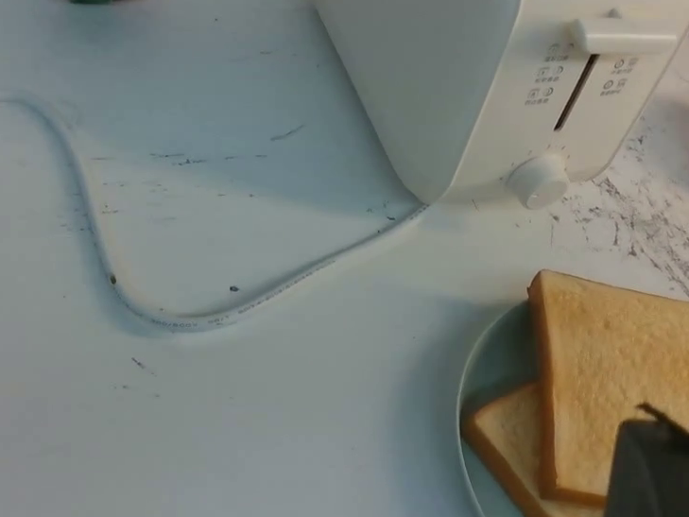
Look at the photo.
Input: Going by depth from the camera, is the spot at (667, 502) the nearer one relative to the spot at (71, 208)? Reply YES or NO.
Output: YES
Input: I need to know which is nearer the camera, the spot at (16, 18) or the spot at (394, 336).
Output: Pretty sure it's the spot at (394, 336).
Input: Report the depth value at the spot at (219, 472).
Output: The spot at (219, 472) sits about 37.1 cm away.
